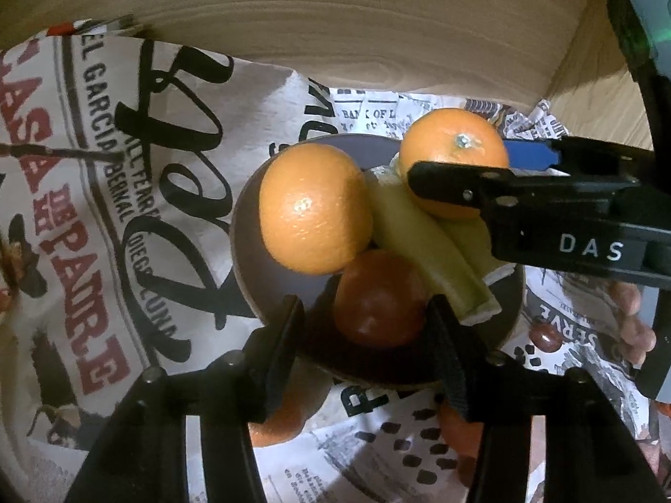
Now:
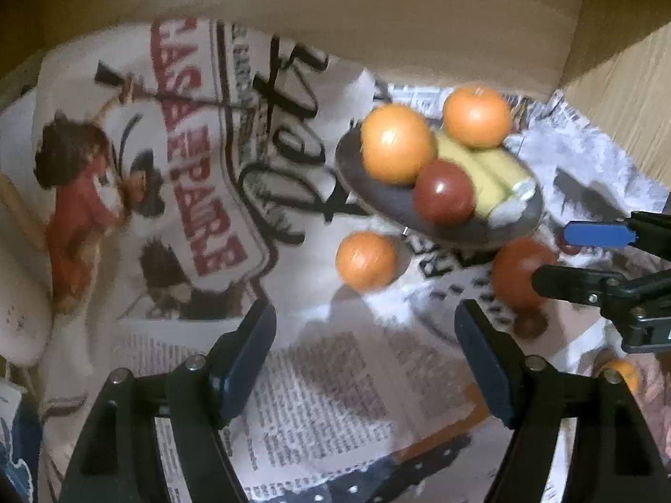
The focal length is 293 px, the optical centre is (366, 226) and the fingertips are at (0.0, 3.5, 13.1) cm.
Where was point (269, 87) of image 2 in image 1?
[140, 120]
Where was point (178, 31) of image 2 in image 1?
[20, 60]
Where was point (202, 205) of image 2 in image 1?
[82, 283]
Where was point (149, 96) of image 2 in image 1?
[5, 151]
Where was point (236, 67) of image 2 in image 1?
[90, 101]
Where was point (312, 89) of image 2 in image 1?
[210, 108]
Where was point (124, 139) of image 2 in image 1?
out of view
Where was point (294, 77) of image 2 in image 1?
[180, 97]
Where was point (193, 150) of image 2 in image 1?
[58, 218]
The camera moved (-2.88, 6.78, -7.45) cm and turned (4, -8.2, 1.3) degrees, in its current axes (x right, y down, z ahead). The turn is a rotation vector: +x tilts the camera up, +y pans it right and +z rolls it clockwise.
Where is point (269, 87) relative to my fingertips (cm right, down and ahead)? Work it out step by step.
Same point in image 1: (140, 120)
Lens distortion: large, but it mostly cancels out here
Without the rotation = (140, 120) rotated by (-4, 8.2, -1.3) degrees = (202, 155)
Shift in y = 155 - 87 = 68 px
Pixels from centre = 155 - 226 = -71 px
Depth = (focal length × move down - pixels from centre × move ahead) / shift = (293 × 6.78 - (-71) × (-7.45)) / 68 = (1986.54 - 528.95) / 68 = 1457.59 / 68 = 21.4 cm
Right of the camera ≈ -8.1 cm
Down from the camera ≈ -11.5 cm
From the fingertips = (right, down, depth) - fingertips = (-8.1, -11.5, 21.4) - (0.0, 3.5, 13.1) = (-8.1, -15.0, 8.3) cm
Is that point where the fingertips would close? no
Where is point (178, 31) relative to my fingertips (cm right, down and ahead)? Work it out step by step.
Same point in image 1: (20, 60)
Lens distortion: large, but it mostly cancels out here
Without the rotation = (20, 60) rotated by (-4, 8.2, -1.3) degrees = (112, 112)
Shift in y = 112 - 31 = 81 px
Pixels from centre = 112 - 226 = -114 px
Depth = (focal length × move down - pixels from centre × move ahead) / shift = (293 × 6.78 - (-114) × (-7.45)) / 81 = (1986.54 - 849.3) / 81 = 1137.24 / 81 = 14.0 cm
Right of the camera ≈ -13.3 cm
Down from the camera ≈ -13.8 cm
From the fingertips = (right, down, depth) - fingertips = (-13.3, -13.8, 14.0) - (0.0, 3.5, 13.1) = (-13.3, -17.3, 0.9) cm
Is that point where the fingertips would close? no
